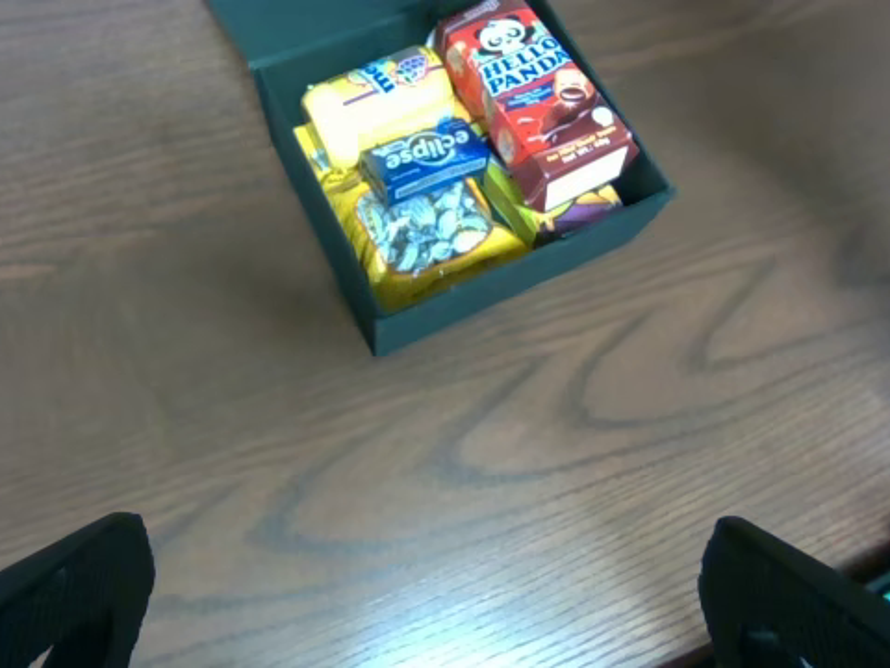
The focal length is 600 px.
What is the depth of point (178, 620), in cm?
35.1
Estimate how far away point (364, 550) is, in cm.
36.9
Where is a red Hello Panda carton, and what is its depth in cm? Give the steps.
Pixel: (559, 132)
Opposite edges: (487, 126), (580, 68)
Apparent span = √((580 - 487)² + (126 - 68)²) = 110 px
Real span ≈ 6.4 cm
Depth = focal length × real span / apparent span = 600 × 6.4 / 110 = 34.9 cm
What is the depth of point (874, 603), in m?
0.066
